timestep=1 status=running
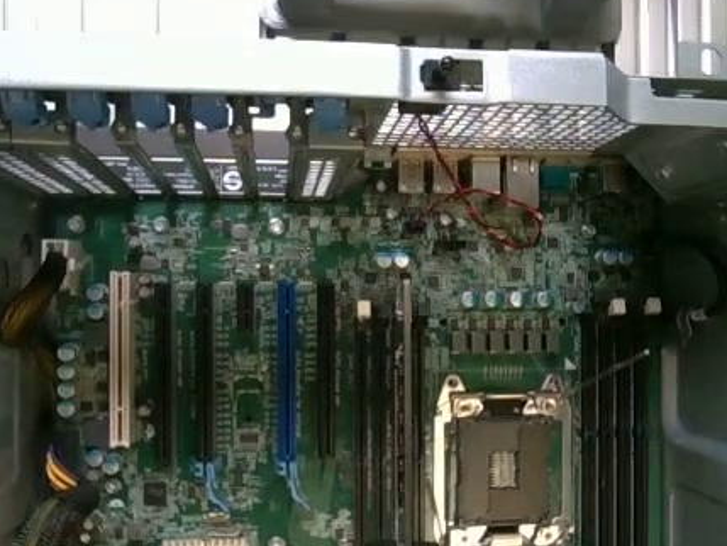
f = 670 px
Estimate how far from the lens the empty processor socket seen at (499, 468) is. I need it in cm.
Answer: 35.5
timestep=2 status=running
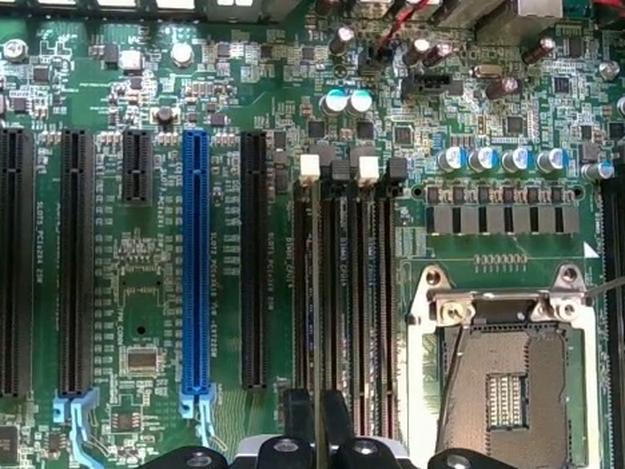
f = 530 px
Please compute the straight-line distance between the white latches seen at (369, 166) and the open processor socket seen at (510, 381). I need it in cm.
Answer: 10.1
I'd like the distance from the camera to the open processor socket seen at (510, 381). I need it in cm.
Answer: 20.9
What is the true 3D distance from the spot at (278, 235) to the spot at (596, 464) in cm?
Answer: 15.2
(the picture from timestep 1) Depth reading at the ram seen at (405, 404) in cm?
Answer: 34.8
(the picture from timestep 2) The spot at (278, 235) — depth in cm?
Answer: 19.2
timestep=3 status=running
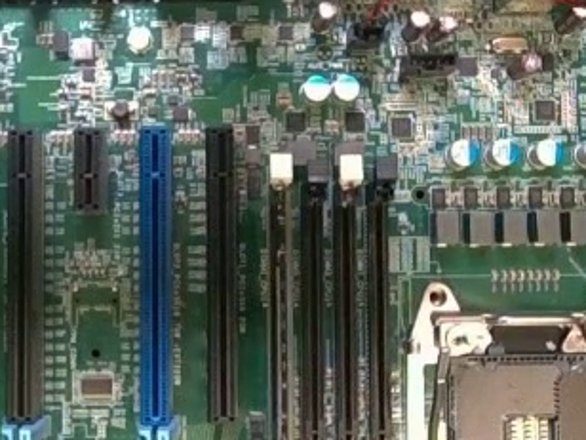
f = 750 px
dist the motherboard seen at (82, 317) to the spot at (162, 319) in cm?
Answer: 2.7
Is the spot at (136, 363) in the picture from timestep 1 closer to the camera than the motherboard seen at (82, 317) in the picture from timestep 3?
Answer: No
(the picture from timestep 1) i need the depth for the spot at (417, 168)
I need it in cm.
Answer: 34.5
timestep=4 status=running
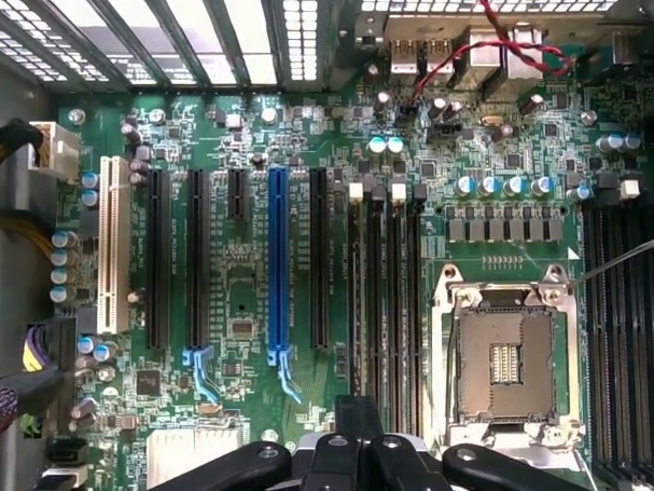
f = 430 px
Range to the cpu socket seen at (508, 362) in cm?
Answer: 21.9
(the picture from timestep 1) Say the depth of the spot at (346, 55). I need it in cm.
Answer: 20.4
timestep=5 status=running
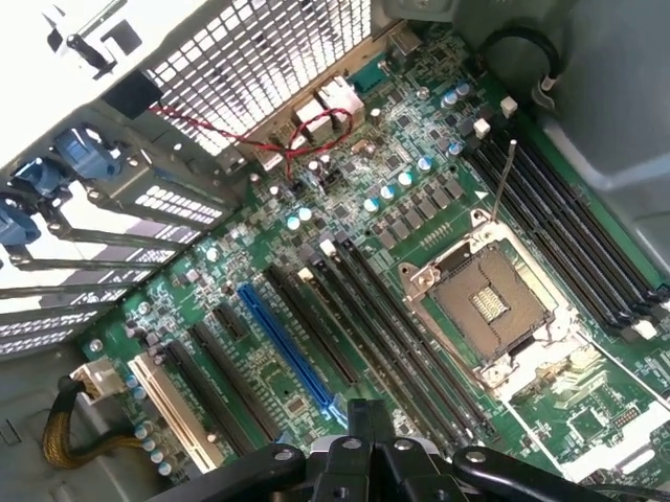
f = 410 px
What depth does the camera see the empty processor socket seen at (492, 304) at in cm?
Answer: 25.2
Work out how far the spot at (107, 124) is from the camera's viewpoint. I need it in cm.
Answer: 15.5
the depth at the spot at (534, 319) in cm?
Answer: 24.8
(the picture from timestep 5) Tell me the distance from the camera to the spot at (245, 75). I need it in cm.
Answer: 18.7
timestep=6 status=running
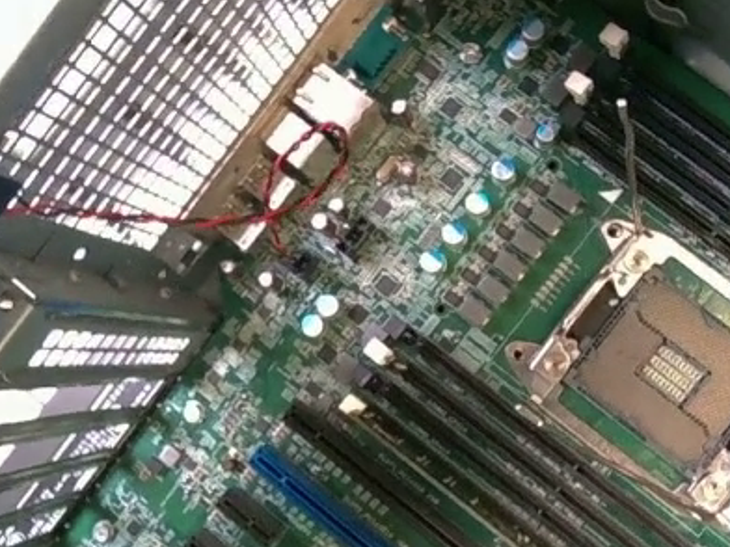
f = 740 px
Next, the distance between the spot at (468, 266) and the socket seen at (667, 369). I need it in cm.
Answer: 8.0
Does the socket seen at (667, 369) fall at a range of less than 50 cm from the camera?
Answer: Yes
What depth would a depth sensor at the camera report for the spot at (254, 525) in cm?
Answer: 26.4
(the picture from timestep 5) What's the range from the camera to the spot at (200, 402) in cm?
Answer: 25.6
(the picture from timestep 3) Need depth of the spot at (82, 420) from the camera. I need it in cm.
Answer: 23.1
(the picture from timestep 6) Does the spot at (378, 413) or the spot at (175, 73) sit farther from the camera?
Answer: spot at (378, 413)
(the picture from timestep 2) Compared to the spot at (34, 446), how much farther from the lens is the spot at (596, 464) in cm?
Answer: 3.9
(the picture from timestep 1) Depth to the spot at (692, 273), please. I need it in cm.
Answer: 34.8
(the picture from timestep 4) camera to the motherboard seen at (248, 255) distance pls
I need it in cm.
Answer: 21.9
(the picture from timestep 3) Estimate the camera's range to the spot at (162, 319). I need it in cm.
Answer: 22.6
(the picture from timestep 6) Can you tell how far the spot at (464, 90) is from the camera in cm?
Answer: 27.7
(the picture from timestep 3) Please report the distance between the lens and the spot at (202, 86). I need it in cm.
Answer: 23.8
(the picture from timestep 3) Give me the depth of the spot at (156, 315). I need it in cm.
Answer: 22.6
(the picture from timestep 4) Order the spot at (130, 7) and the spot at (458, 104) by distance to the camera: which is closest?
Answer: spot at (130, 7)
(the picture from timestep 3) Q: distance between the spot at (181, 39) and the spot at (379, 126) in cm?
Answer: 6.9
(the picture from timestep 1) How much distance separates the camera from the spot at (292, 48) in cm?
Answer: 20.2
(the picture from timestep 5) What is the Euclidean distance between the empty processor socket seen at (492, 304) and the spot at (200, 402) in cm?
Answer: 19.1
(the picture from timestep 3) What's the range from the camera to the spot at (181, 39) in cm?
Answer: 23.8
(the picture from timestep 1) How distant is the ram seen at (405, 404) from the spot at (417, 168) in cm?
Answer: 12.2
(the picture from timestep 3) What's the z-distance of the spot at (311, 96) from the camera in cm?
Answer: 23.2
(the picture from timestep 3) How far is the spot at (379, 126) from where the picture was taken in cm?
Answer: 24.3
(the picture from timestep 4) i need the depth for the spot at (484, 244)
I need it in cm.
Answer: 22.2
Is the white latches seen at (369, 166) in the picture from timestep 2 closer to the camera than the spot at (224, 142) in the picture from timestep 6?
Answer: Yes
